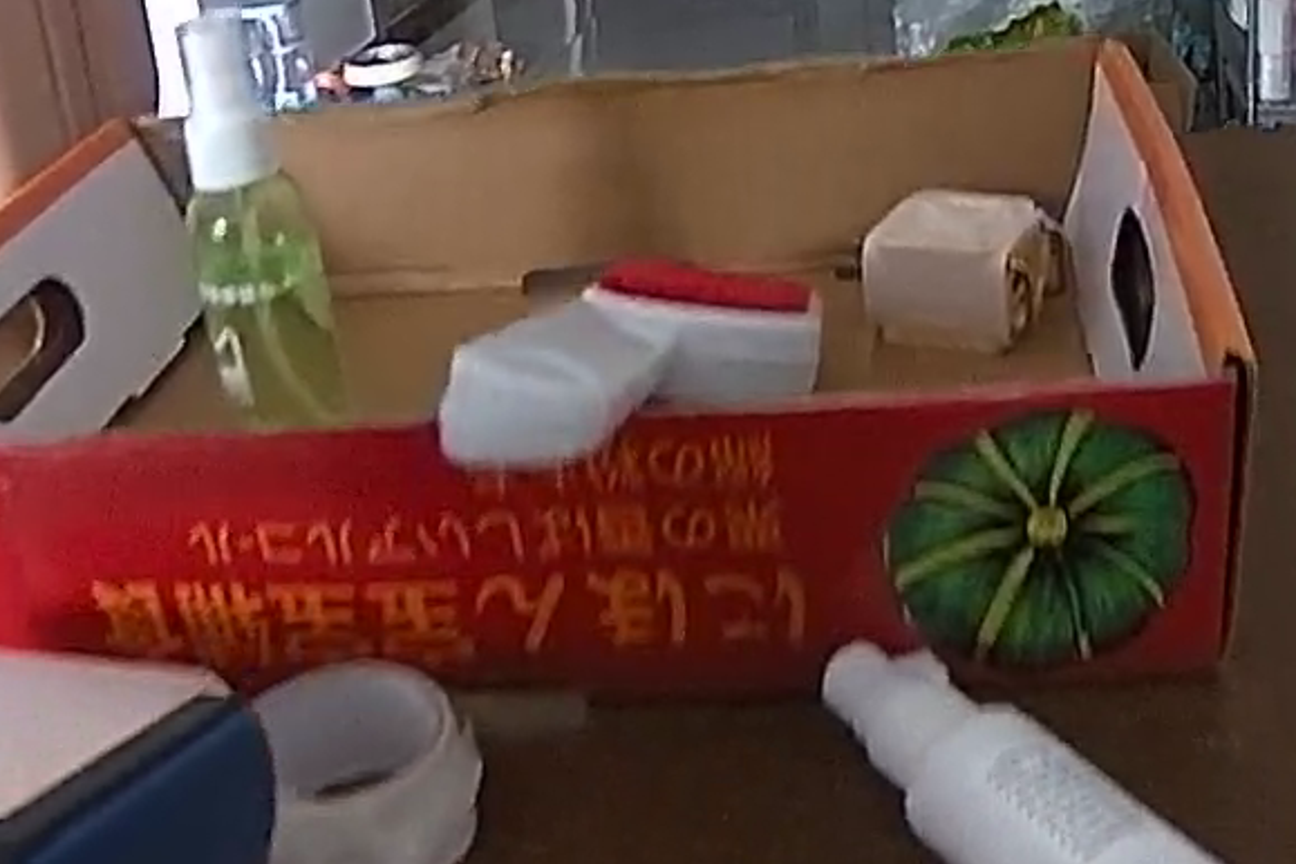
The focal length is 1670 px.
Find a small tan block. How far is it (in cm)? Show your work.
Location: (963, 265)
Edge pixels: (955, 350), (965, 192)
Span in pixels = sqrt((965 - 955)^2 + (350 - 192)^2) = 158 px
Real span ≈ 4.7 cm
Distance = focal length * real span / span in pixels = 1670 * 4.7 / 158 = 49.7 cm
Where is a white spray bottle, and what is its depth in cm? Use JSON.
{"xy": [1041, 824], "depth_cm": 25.8}
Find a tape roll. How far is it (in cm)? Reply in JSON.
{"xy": [370, 780], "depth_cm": 30.4}
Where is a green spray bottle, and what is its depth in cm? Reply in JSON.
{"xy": [258, 254], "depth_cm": 38.8}
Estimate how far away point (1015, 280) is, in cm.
46.0
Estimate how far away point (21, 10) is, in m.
0.554
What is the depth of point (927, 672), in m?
0.317
